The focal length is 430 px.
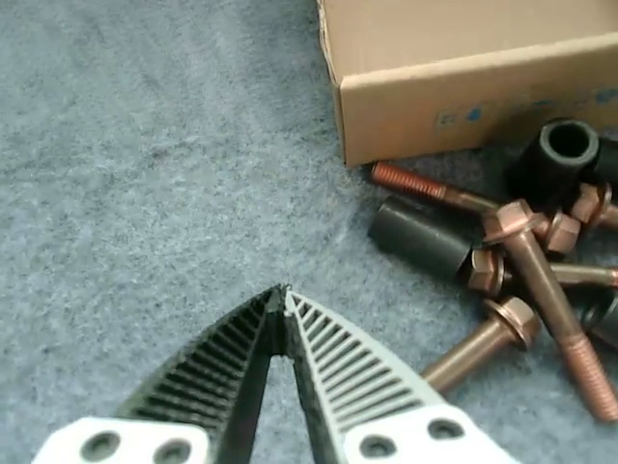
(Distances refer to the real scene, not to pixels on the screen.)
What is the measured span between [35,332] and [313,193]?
0.123 meters

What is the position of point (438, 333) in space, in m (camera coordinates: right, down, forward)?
(0.046, 0.036, 0.154)

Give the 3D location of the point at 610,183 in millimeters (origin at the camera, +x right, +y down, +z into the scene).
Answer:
(108, -18, 155)

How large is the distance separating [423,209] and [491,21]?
94 mm

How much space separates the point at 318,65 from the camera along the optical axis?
19.8cm

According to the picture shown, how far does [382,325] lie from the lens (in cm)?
15.7

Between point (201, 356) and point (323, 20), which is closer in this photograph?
point (201, 356)

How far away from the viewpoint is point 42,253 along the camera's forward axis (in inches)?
7.22

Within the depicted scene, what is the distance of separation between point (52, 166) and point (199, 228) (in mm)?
78

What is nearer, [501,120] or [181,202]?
[501,120]

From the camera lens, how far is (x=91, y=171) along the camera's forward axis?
0.194m

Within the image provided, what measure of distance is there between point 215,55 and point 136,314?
0.123 metres

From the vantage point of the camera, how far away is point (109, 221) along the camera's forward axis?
184 mm

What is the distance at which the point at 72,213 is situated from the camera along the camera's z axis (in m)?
0.188

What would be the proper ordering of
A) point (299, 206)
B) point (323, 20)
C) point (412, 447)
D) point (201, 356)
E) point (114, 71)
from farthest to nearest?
point (114, 71) → point (299, 206) → point (323, 20) → point (201, 356) → point (412, 447)

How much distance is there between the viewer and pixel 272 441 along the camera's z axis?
0.490ft

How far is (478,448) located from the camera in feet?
0.232

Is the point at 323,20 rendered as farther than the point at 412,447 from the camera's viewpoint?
Yes

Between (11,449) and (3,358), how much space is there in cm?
3.4

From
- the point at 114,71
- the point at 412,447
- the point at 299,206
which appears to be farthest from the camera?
the point at 114,71

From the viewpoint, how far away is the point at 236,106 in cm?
19.6

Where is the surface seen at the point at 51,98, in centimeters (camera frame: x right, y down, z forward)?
(-12.3, -6.5, 21.0)

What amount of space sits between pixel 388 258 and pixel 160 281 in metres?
0.090
